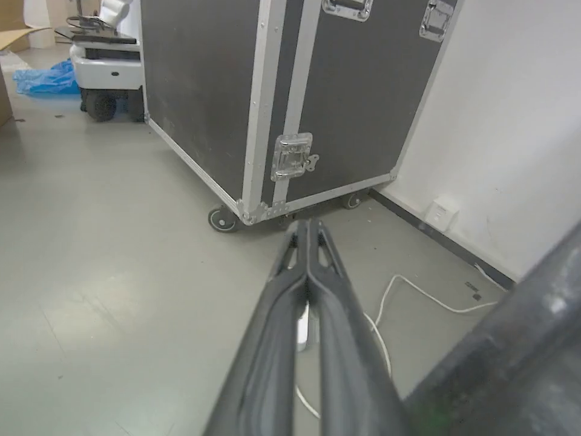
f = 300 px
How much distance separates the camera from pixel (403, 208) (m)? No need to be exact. Pixel (403, 208) sits about 1.26 m away.
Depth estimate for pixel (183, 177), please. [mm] The depth is 1359 mm.
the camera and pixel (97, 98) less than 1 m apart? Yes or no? no
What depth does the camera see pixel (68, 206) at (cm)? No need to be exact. Its depth is about 108 cm.
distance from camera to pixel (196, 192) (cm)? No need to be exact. The camera is 127 cm from pixel (196, 192).
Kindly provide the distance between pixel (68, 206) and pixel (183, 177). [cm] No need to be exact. Somewhere around 44 cm.
